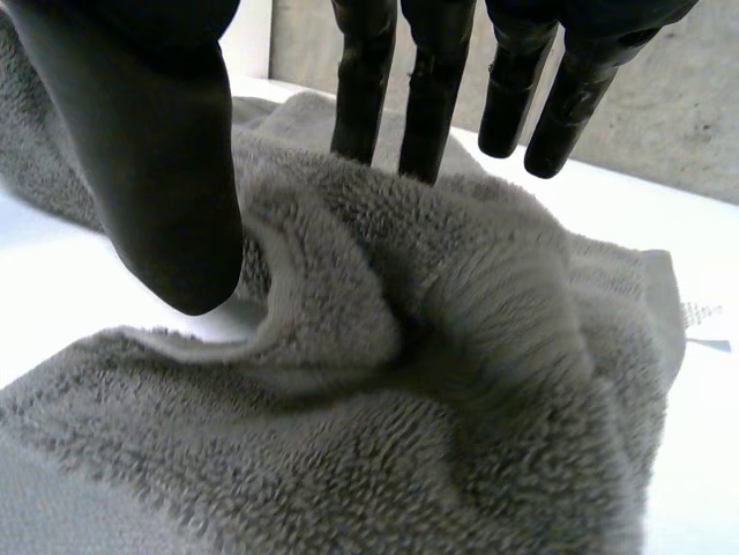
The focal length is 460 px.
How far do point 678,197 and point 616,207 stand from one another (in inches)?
4.94

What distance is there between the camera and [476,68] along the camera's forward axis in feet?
2.295

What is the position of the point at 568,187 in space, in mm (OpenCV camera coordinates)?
(240, -101, 534)

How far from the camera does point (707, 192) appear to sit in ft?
1.840

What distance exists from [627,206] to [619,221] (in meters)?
0.055

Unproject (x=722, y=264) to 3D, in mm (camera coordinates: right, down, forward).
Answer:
(320, -9, 404)

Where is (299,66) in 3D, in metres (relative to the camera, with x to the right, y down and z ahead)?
(-0.134, -0.420, 0.920)

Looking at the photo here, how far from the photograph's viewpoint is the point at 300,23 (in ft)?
2.915

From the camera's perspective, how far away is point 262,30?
2.971ft

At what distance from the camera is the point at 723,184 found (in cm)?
55.1

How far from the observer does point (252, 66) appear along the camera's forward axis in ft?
3.011

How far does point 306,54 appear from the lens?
899 mm

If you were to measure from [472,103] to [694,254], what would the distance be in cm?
41.7

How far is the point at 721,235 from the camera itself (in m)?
0.457

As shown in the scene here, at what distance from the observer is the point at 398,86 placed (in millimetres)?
793
